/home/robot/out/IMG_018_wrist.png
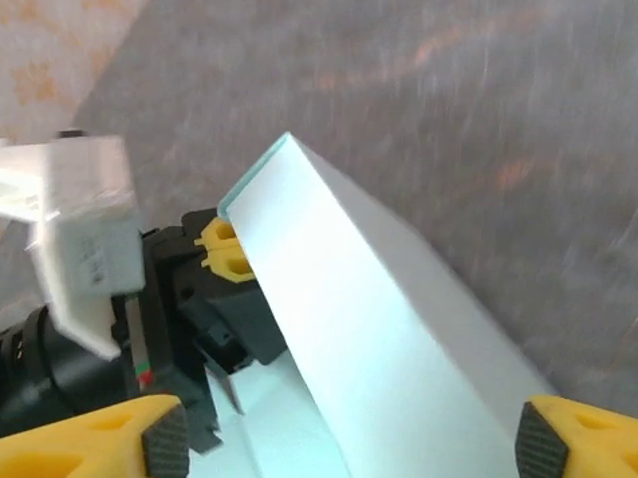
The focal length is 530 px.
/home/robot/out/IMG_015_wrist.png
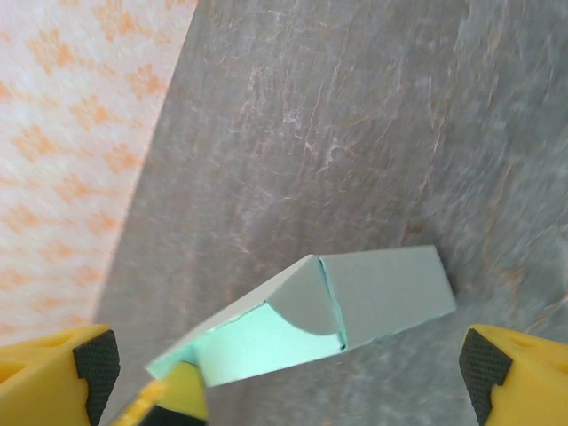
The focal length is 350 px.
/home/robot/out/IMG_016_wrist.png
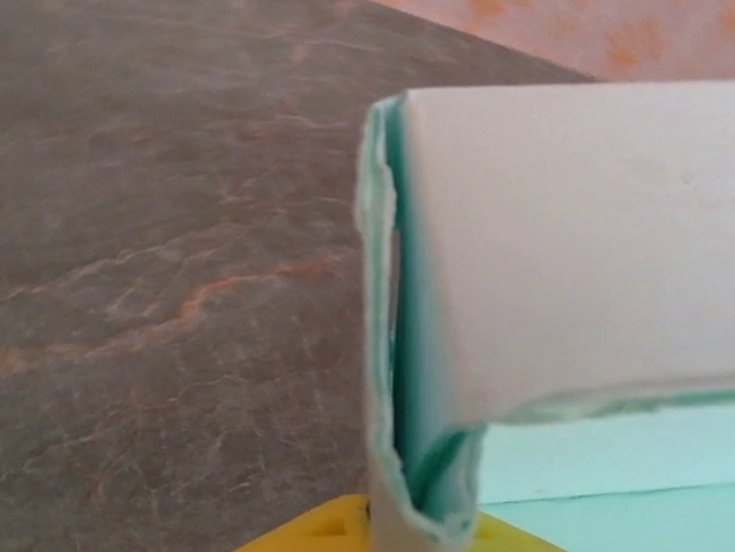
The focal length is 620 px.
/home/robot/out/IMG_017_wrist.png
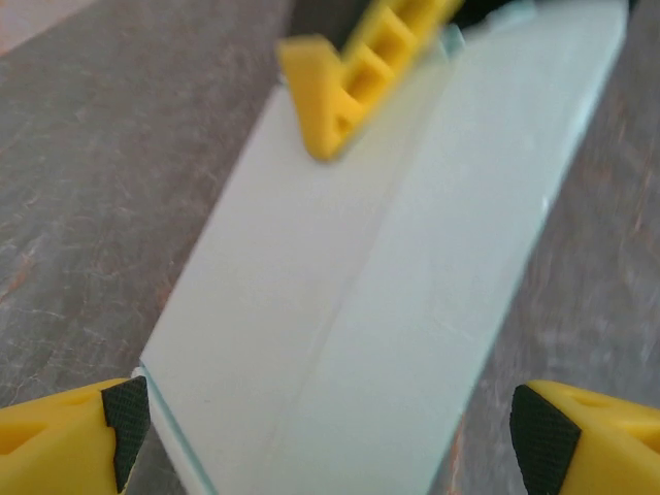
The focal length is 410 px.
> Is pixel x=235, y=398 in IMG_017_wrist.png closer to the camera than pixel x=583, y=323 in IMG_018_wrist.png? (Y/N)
Y
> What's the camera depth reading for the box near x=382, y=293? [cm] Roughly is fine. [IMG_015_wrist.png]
17 cm
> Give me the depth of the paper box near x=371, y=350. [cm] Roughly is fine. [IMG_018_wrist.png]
14 cm
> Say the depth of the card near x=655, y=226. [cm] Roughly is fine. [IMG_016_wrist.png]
6 cm
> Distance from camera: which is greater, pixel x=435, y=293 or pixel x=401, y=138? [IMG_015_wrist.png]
pixel x=401, y=138
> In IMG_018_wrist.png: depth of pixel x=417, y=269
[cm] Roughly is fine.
17 cm
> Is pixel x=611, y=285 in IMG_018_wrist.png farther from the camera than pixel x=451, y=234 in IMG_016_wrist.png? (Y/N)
Y
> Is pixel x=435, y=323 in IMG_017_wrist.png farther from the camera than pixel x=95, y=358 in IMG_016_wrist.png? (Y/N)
N
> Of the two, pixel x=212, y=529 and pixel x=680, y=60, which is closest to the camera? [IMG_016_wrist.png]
pixel x=212, y=529
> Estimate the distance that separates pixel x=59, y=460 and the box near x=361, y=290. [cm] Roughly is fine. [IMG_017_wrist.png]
7 cm
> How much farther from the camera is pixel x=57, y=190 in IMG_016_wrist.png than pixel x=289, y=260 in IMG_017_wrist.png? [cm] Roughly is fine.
15 cm
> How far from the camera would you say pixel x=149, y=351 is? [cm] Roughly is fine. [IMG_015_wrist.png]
54 cm
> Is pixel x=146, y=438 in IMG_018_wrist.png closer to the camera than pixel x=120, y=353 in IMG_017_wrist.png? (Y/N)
Y
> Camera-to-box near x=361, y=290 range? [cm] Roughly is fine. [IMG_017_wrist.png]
11 cm
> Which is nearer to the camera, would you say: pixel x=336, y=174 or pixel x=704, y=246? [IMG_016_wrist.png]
pixel x=704, y=246
